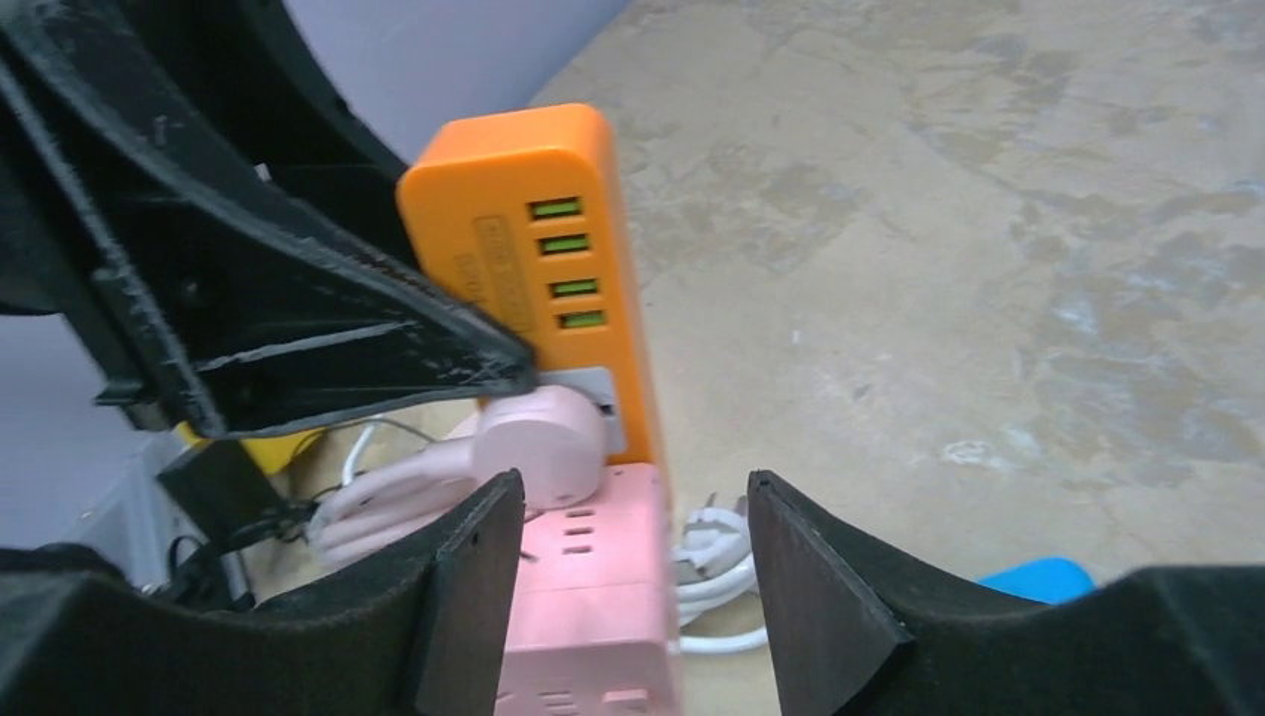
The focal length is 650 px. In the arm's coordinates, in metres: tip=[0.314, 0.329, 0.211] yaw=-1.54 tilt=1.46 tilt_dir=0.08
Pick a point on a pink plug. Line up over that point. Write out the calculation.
Pink plug: pixel (546, 430)
Where the gripper would land: (821, 655)
Offset right in the image ≈ -0.024 m
Offset up in the image ≈ 0.020 m
Image right, in the arm's axes = (cos(yaw), sin(yaw)) = (cos(-1.54), sin(-1.54)) = (0.031, -1.000)
Image up, in the arm's axes = (-sin(yaw), cos(yaw)) = (1.000, 0.031)
Move = offset right × image right + offset up × image up = -0.024 × (0.031, -1.000) + 0.020 × (1.000, 0.031) = (0.019, 0.025) m
Goal = tip + move = (0.314, 0.329) + (0.019, 0.025) = (0.333, 0.354) m
Distance to move = √(0.019² + 0.025²) = 0.031 m
Lined up already (within 0.02 m)? 0.031 ≥ 0.02, so no
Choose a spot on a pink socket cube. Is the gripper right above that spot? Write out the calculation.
Pink socket cube: pixel (597, 595)
Where the gripper would land: (821, 655)
Offset right in the image ≈ -0.022 m
Offset up in the image ≈ -0.016 m, ignoring height (the point only appears above the landing spot because of the viewpoint)
Image right, in the arm's axes = (cos(yaw), sin(yaw)) = (cos(-1.54), sin(-1.54)) = (0.031, -1.000)
Image up, in the arm's axes = (-sin(yaw), cos(yaw)) = (1.000, 0.031)
Move = offset right × image right + offset up × image up = -0.022 × (0.031, -1.000) + (-0.016) × (1.000, 0.031) = (-0.017, 0.022) m
Goal = tip + move = (0.314, 0.329) + (-0.017, 0.022) = (0.297, 0.351) m
Distance to move = √((-0.017)² + 0.022²) = 0.028 m
Lined up (within 0.02 m)? 0.028 ≥ 0.02, so no
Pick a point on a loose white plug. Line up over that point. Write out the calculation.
Loose white plug: pixel (721, 533)
Where the gripper would land: (821, 655)
Offset right in the image ≈ -0.041 m
Offset up in the image ≈ 0.062 m
Image right, in the arm's axes = (cos(yaw), sin(yaw)) = (cos(-1.54), sin(-1.54)) = (0.031, -1.000)
Image up, in the arm's axes = (-sin(yaw), cos(yaw)) = (1.000, 0.031)
Move = offset right × image right + offset up × image up = -0.041 × (0.031, -1.000) + 0.062 × (1.000, 0.031) = (0.061, 0.043) m
Goal = tip + move = (0.314, 0.329) + (0.061, 0.043) = (0.375, 0.372) m
Distance to move = √(0.061² + 0.043²) = 0.075 m
Lined up already (within 0.02 m)? 0.075 ≥ 0.02, so no
